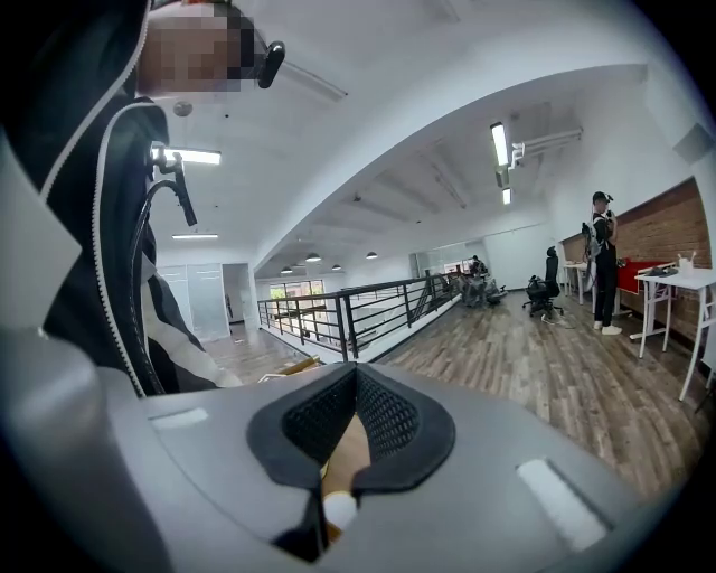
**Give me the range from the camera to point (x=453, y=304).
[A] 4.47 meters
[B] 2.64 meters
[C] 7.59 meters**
[A]

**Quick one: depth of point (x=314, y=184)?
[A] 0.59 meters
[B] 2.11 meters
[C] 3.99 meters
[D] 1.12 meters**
[B]

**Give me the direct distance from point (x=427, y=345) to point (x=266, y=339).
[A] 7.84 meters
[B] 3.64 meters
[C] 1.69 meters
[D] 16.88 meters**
[B]

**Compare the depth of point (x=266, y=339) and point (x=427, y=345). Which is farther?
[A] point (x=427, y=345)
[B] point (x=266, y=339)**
[B]

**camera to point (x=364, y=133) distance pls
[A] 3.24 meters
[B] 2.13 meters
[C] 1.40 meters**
[C]

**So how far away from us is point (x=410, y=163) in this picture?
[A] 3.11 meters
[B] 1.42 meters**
[A]

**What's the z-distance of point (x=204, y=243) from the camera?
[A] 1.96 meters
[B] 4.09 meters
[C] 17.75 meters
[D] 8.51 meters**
[B]

